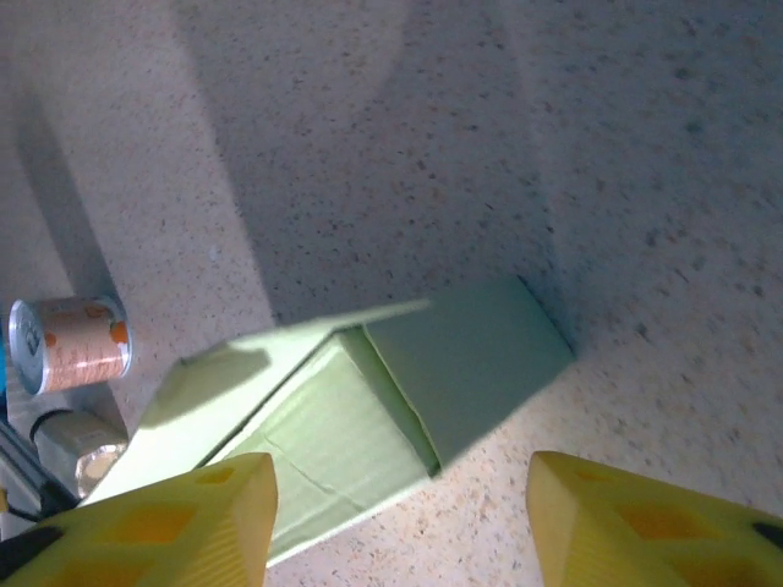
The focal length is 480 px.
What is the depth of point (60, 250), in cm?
46.4
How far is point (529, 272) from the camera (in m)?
0.188
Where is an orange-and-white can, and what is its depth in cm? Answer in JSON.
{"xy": [69, 343], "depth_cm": 35.8}
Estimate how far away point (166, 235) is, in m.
0.344
